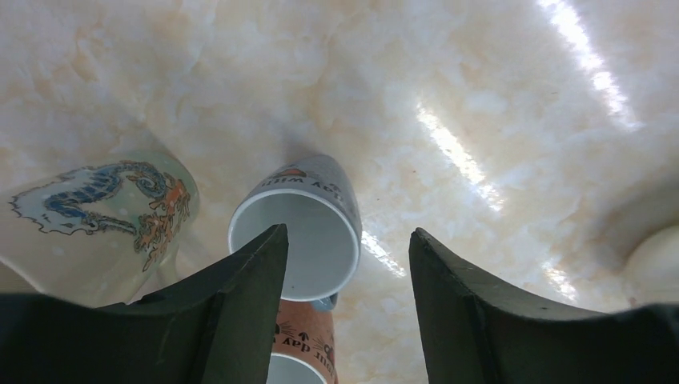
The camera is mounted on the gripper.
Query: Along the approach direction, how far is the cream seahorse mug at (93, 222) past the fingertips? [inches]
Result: That'd be 0.7 in.
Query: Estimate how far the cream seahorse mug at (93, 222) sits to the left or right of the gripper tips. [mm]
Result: About 126 mm to the left, I think.
